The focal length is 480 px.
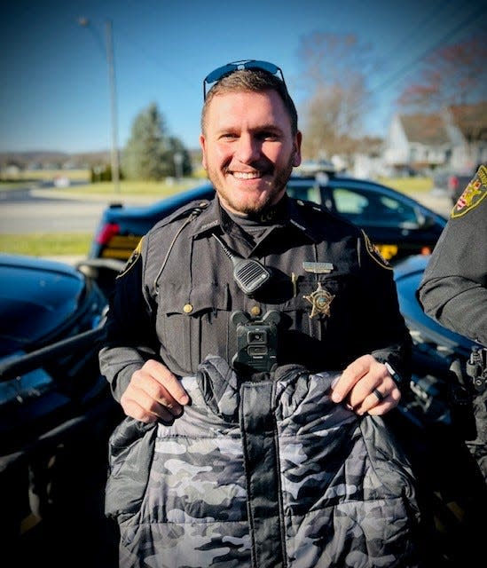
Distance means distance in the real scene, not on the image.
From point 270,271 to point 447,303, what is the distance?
0.56 meters

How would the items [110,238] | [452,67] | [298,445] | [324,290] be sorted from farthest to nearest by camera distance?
[452,67], [110,238], [324,290], [298,445]

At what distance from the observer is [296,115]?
55.8 inches

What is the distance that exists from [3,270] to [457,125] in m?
37.7

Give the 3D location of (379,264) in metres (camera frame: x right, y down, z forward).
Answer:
(0.41, -0.06, 1.47)

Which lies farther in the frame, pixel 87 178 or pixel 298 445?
pixel 87 178

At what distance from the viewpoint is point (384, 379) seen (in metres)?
1.20

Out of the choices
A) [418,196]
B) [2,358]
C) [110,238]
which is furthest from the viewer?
[418,196]

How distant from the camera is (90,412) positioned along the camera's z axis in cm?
221

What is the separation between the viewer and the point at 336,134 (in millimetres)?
33875

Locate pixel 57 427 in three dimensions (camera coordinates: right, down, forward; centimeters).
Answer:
(-79, 61, 203)

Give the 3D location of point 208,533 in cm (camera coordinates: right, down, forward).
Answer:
(-8, 58, 112)

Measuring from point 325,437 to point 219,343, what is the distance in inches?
15.3

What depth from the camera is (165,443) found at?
3.84ft

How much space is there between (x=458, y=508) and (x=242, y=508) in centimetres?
132

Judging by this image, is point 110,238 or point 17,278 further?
point 110,238

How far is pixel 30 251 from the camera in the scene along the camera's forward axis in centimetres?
905

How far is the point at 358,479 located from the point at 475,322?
0.59 m

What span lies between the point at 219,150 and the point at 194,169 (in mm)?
69354

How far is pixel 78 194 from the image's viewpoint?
103 feet

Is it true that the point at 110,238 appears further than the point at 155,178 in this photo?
No

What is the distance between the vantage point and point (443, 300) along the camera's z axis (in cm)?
147

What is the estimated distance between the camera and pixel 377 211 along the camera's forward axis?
5699 mm
